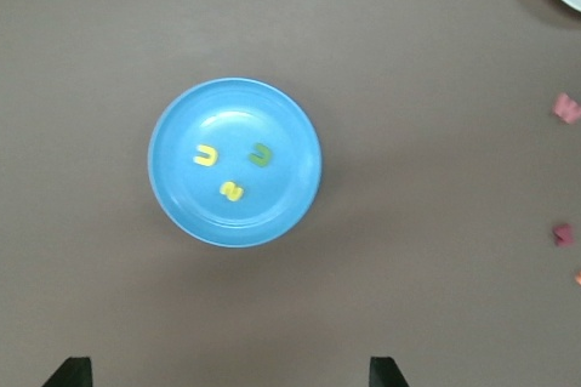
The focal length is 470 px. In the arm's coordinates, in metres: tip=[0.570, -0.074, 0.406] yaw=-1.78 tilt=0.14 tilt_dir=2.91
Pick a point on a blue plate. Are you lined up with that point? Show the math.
Blue plate: pixel (235, 160)
Where the gripper would land: (253, 165)
Gap right in the image ≈ -0.022 m
Gap up in the image ≈ 0.007 m
Image right, in the arm's axes = (cos(yaw), sin(yaw)) = (cos(-1.78), sin(-1.78)) = (-0.208, -0.978)
Image up, in the arm's axes = (-sin(yaw), cos(yaw)) = (0.978, -0.208)
Move = gap right · image right + gap up · image up = -0.022 · (-0.208, -0.978) + 0.007 · (0.978, -0.208) = (0.011, 0.020) m
Goal = tip + move = (0.570, -0.074) + (0.011, 0.020) = (0.581, -0.054) m
Distance to move = √(0.011² + 0.020²) = 0.023 m
Lined up (within 0.02 m)? 0.023 ≥ 0.02, so no
